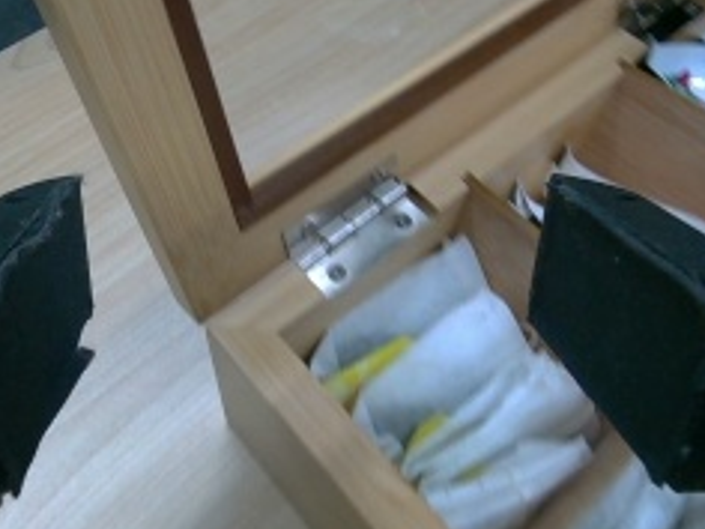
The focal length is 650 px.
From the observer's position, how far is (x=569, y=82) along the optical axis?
20.1 centimetres

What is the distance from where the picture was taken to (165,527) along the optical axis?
19.4 centimetres

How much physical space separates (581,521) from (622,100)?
0.412 ft

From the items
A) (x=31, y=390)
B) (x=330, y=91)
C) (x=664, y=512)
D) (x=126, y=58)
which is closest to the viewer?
(x=31, y=390)

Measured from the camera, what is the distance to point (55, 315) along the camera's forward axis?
8.5 cm

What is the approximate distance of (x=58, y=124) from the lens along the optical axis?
270mm

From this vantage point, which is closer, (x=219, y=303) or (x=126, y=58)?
(x=126, y=58)

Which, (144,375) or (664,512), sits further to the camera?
(144,375)

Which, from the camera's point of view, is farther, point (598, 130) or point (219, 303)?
point (598, 130)

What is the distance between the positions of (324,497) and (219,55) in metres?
0.220

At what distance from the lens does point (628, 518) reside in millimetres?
158

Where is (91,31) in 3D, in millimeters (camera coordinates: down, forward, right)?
(-39, 102, -44)

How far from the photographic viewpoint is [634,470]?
0.166 meters

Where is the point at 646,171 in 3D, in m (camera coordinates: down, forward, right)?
(-0.030, 0.216, 0.091)

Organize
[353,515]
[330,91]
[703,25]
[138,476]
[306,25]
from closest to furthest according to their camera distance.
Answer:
[353,515]
[138,476]
[703,25]
[330,91]
[306,25]

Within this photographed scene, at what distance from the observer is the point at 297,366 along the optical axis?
14.6cm

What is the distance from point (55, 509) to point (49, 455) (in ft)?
0.056

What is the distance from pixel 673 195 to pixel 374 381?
4.49 inches

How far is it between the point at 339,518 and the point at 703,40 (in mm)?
202

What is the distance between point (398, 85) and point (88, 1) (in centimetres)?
9.1

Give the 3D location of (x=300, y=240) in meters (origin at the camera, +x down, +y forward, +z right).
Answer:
(-0.006, 0.160, -0.013)

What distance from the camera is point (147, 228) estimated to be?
135mm

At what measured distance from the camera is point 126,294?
0.232 meters
